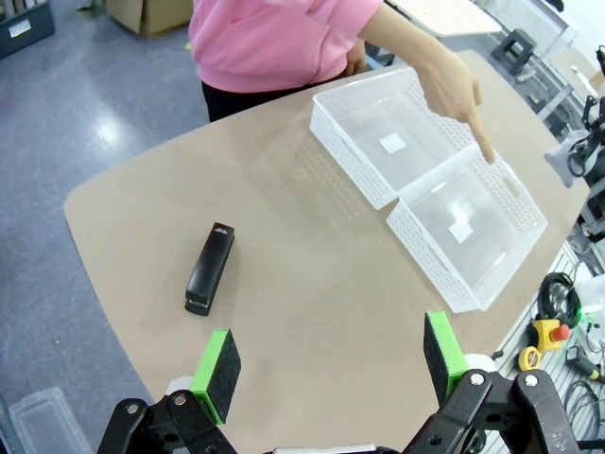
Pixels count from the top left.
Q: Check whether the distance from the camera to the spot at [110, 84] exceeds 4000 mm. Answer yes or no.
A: no
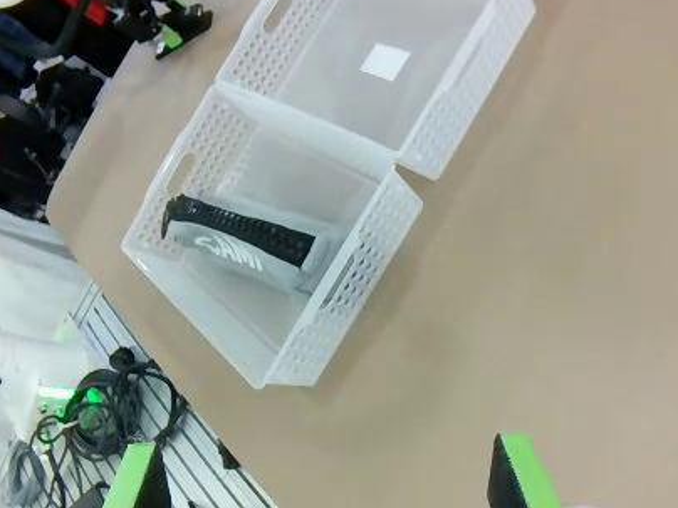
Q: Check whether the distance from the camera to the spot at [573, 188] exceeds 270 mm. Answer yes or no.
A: yes
